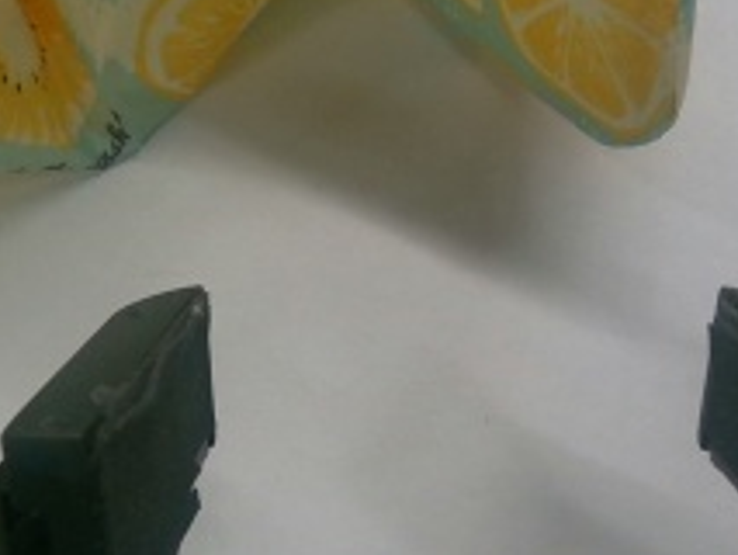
**Question:** Can you tell if point 403,105 is more than 370 millimeters away from the camera?
1) Yes
2) No
**Answer:** 2

**Question:** Tell me the distance between the camera and point 341,338.
1) 92 millimeters
2) 150 millimeters
3) 246 millimeters
4) 403 millimeters
**Answer:** 2

**Question:** distance camera point 511,345
1) 99 millimeters
2) 219 millimeters
3) 67 millimeters
4) 147 millimeters
**Answer:** 4

